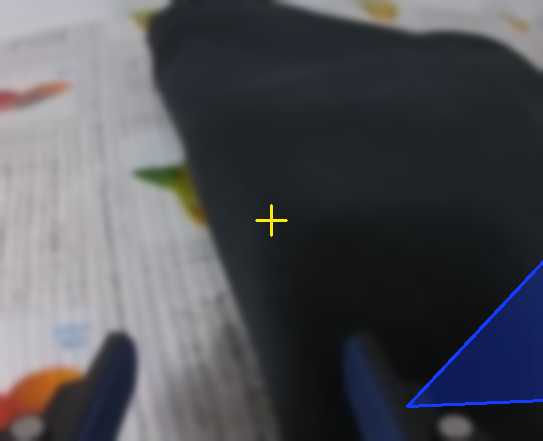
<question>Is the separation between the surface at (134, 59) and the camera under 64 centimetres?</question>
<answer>yep</answer>
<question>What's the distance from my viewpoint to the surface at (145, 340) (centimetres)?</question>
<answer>18 centimetres</answer>
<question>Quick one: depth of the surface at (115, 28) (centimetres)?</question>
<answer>37 centimetres</answer>
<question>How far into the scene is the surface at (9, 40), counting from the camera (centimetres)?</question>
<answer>35 centimetres</answer>
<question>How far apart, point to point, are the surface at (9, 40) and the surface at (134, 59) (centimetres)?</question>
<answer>15 centimetres</answer>
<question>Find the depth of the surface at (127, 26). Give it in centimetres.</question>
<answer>37 centimetres</answer>
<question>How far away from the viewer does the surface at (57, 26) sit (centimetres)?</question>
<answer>37 centimetres</answer>
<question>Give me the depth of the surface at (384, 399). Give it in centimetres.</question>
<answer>9 centimetres</answer>
